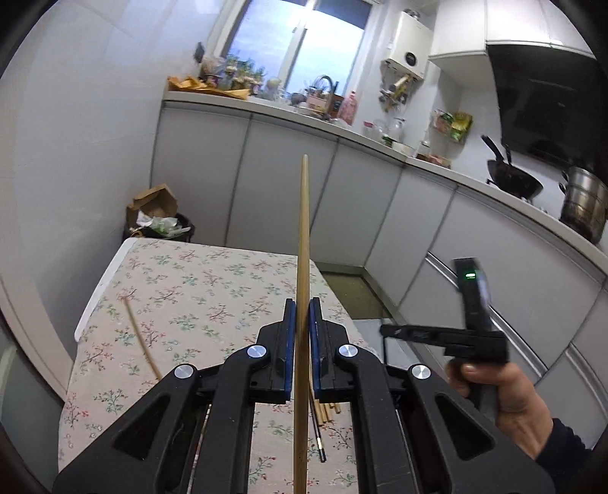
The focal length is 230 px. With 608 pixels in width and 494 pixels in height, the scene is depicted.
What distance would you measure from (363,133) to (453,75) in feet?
2.898

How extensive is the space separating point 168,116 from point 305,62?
1144mm

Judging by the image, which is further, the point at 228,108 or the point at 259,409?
the point at 228,108

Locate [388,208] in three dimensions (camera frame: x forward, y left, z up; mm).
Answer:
(1235, -472, 222)

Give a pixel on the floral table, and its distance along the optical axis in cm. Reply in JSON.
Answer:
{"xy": [198, 289], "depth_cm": 48.5}

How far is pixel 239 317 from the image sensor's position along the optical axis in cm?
45.6

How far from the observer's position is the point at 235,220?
1.056 metres

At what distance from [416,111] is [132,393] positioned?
1.982 m

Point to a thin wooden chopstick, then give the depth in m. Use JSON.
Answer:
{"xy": [141, 342], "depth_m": 0.311}

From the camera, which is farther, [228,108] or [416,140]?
[416,140]

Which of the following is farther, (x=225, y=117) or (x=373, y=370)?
(x=225, y=117)

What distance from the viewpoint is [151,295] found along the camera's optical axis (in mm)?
410

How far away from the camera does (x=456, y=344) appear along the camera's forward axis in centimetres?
17.8

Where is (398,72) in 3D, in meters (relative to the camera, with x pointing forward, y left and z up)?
(1.299, -0.716, 1.334)

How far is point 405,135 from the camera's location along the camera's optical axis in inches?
57.84

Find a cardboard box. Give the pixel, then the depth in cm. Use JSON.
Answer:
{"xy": [158, 201], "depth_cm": 79.1}

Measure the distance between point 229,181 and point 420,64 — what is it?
162.2 centimetres

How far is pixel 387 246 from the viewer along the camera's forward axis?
122.0cm

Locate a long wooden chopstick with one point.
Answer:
(303,236)

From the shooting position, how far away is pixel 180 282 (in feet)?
1.584

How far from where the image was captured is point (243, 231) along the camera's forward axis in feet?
3.591
